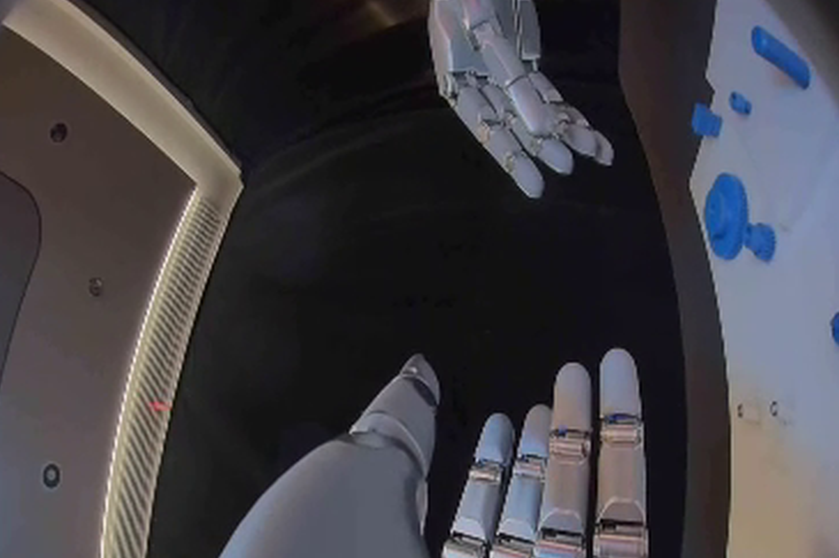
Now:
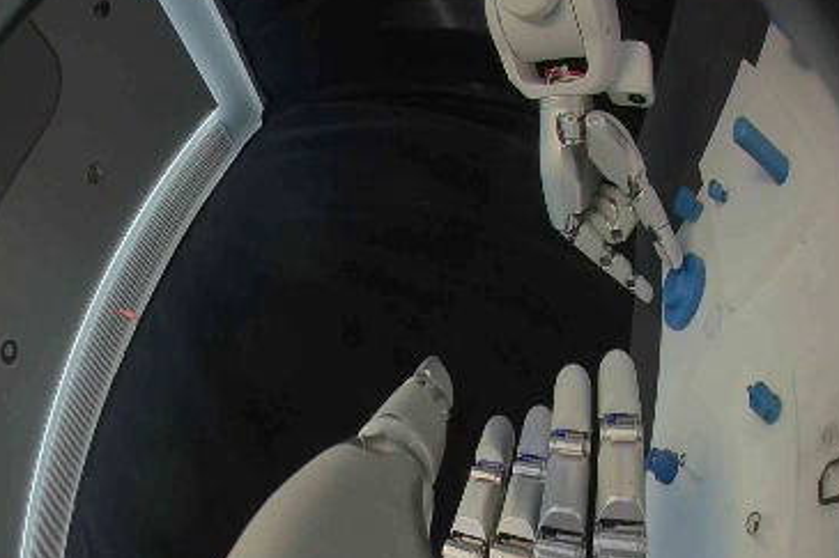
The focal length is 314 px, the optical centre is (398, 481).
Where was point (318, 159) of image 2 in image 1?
[307, 199]
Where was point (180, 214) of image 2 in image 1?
[187, 296]
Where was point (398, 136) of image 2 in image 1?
[380, 149]
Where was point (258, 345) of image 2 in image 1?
[291, 399]
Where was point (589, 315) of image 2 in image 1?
[615, 264]
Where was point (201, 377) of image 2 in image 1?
[241, 446]
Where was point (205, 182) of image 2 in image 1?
[204, 258]
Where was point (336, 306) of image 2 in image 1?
[360, 337]
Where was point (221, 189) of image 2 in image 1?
[221, 259]
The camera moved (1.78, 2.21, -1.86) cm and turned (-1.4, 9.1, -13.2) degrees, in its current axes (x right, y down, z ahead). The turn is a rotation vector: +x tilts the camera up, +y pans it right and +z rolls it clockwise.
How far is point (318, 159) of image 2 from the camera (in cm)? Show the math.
Match in image 1: (307, 199)
Lens distortion: too large to triangulate
Depth by eye ≈ 87.2 cm
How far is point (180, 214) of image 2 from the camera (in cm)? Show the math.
Match in image 1: (187, 296)
Lens distortion: too large to triangulate
Depth by eye ≈ 98.8 cm
